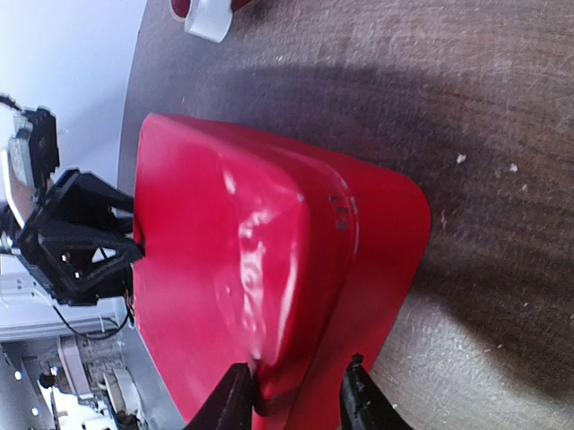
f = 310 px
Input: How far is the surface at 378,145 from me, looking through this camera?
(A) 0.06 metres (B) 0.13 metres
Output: B
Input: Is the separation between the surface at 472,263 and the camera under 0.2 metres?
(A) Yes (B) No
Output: A
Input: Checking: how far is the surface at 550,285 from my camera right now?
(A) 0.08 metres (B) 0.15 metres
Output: A
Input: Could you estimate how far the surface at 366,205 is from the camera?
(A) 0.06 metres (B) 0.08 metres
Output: B
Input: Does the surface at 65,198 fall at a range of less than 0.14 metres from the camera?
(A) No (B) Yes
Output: A
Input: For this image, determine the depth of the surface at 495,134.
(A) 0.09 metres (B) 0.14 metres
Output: A
